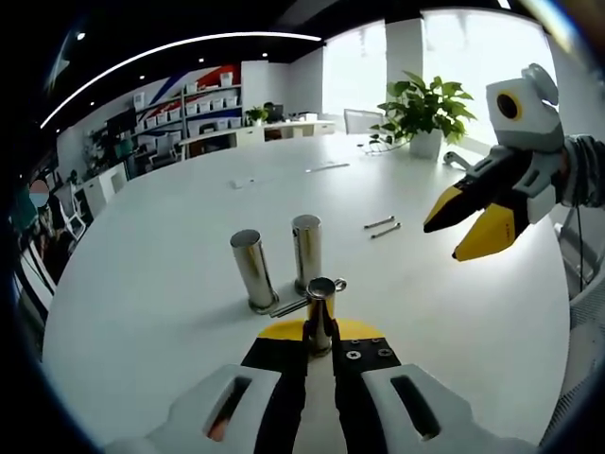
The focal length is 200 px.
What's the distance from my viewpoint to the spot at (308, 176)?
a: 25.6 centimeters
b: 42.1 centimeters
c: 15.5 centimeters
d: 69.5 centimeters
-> b: 42.1 centimeters
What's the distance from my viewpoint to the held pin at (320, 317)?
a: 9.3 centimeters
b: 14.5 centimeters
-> a: 9.3 centimeters
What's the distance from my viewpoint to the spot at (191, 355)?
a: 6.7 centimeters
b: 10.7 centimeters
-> b: 10.7 centimeters
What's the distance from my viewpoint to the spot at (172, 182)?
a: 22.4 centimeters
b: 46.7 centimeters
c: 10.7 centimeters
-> b: 46.7 centimeters
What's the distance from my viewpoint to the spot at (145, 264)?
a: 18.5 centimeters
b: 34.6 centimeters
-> a: 18.5 centimeters
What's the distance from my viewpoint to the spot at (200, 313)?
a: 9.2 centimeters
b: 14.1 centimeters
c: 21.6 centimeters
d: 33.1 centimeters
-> b: 14.1 centimeters
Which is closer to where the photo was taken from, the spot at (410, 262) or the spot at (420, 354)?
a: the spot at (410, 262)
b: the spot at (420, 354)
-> b: the spot at (420, 354)
